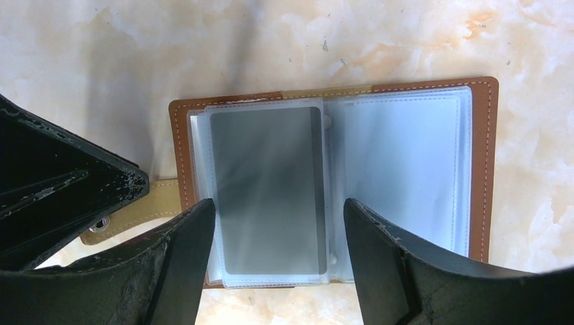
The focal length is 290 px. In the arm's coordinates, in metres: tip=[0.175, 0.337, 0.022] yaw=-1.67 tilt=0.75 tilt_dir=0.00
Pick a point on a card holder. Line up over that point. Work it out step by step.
Card holder: pixel (401, 137)
Where the gripper would land: (279, 204)
Gap right in the image ≈ 0.059 m
Gap up in the image ≈ 0.035 m
Image right, in the arm's axes = (cos(yaw), sin(yaw)) = (cos(-1.67), sin(-1.67)) = (-0.099, -0.995)
Image up, in the arm's axes = (-sin(yaw), cos(yaw)) = (0.995, -0.099)
Move = gap right · image right + gap up · image up = 0.059 · (-0.099, -0.995) + 0.035 · (0.995, -0.099) = (0.029, -0.062) m
Target = tip + move = (0.175, 0.337) + (0.029, -0.062) = (0.204, 0.275) m
Length of the move = √(0.029² + (-0.062)²) = 0.068 m
Already lined up (within 0.02 m)? 0.068 ≥ 0.02, so no
